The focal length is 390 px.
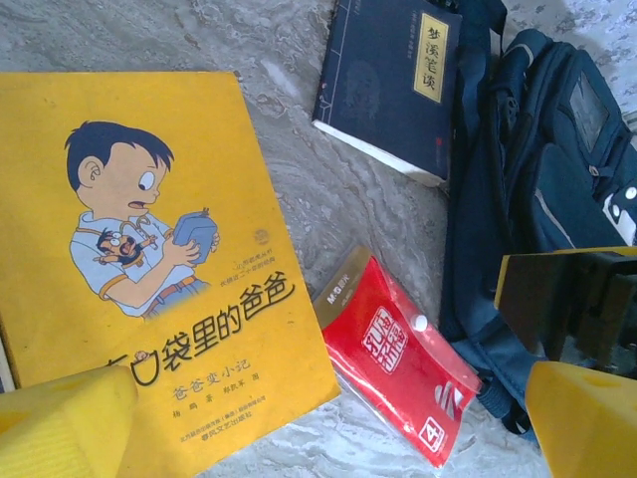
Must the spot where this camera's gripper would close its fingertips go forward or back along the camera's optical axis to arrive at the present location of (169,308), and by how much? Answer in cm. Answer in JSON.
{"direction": "forward", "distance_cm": 10.1}

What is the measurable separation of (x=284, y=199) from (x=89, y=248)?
123 mm

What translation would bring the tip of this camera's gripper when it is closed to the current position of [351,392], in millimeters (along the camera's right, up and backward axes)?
(22, -70, -172)

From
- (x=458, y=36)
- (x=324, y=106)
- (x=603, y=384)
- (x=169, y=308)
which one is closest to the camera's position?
(x=603, y=384)

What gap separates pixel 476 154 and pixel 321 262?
165mm

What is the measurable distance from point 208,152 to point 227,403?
13.7 centimetres

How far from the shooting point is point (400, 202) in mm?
327

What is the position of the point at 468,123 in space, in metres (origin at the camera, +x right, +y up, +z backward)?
(0.134, 0.101, -0.341)

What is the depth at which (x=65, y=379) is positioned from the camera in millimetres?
79

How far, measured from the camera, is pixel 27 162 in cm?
17.7

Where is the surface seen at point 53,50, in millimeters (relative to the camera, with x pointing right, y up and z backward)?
(-138, 99, -203)

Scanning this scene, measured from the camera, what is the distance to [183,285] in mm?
200

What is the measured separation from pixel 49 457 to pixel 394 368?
0.240 meters

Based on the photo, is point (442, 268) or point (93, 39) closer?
point (93, 39)

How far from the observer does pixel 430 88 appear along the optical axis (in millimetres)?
360

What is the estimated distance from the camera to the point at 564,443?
7.6cm

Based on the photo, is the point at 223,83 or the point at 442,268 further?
the point at 442,268

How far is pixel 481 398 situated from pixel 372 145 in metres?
0.224

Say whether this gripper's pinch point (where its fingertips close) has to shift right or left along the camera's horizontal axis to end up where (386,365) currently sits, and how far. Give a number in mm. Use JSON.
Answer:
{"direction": "right", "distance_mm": 47}

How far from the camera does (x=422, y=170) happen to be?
1.084 ft

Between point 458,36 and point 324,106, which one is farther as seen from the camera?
point 458,36

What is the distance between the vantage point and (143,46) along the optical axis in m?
0.231

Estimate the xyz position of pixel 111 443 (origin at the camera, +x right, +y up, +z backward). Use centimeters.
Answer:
(-4.4, -4.4, -8.4)

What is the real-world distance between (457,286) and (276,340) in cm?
16.7

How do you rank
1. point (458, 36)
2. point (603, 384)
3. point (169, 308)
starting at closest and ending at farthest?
1. point (603, 384)
2. point (169, 308)
3. point (458, 36)

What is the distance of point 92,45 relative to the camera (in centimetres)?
21.4

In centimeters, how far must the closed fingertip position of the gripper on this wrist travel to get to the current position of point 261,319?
12.8
